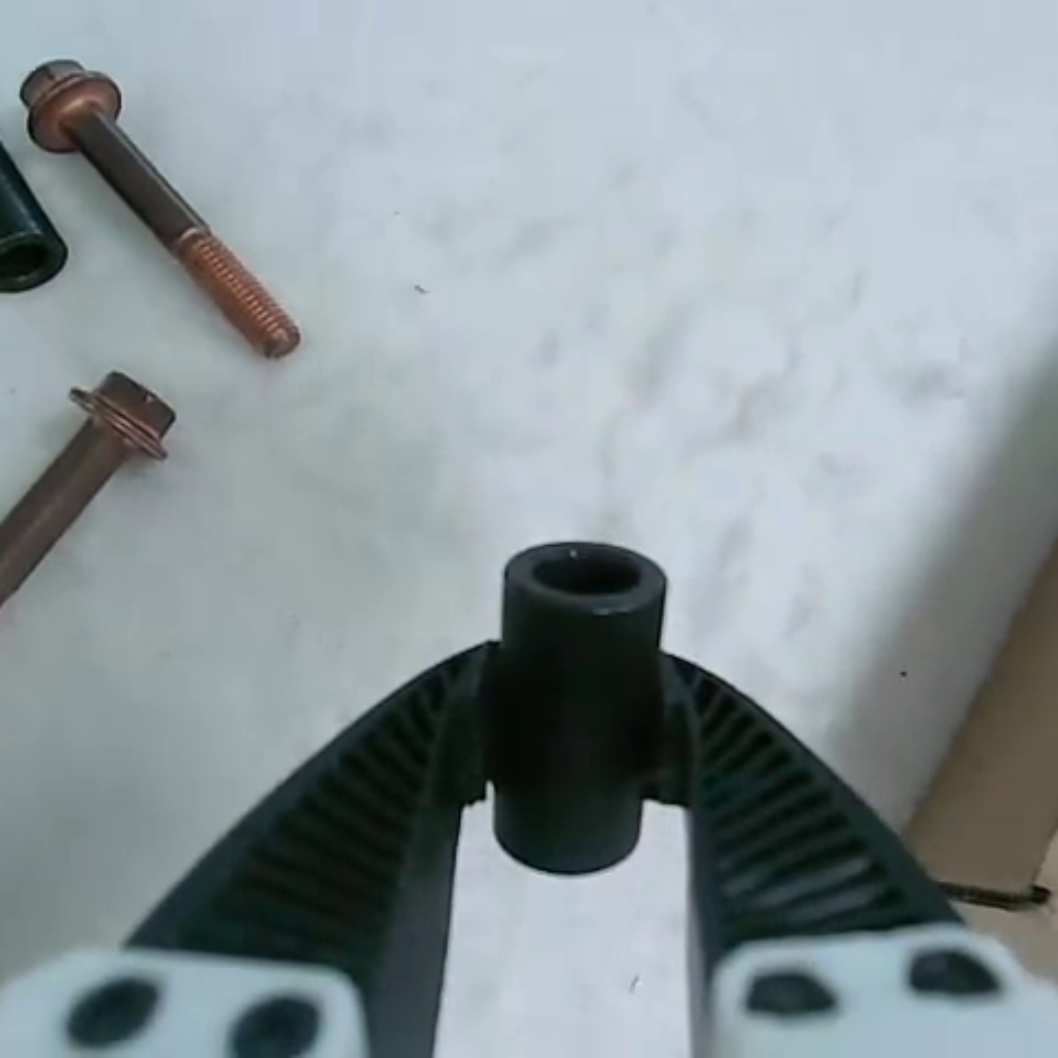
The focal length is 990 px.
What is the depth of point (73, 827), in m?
0.181
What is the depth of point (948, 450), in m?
0.227
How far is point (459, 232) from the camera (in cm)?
22.5
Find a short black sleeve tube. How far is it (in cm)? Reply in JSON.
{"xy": [580, 728], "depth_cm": 11.9}
